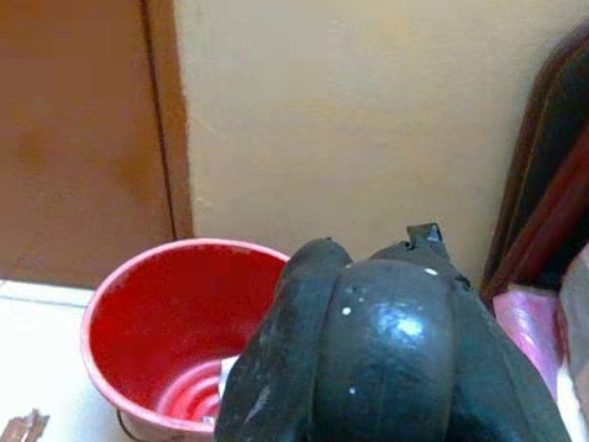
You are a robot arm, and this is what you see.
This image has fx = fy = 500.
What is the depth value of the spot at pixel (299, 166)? Approximately 70.4 centimeters
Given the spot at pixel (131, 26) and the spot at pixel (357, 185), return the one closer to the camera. The spot at pixel (131, 26)
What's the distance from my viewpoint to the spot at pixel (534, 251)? Approximately 56.9 centimeters
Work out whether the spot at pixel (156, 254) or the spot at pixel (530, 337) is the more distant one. The spot at pixel (156, 254)
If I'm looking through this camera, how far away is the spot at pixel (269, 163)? Approximately 71.0 centimeters
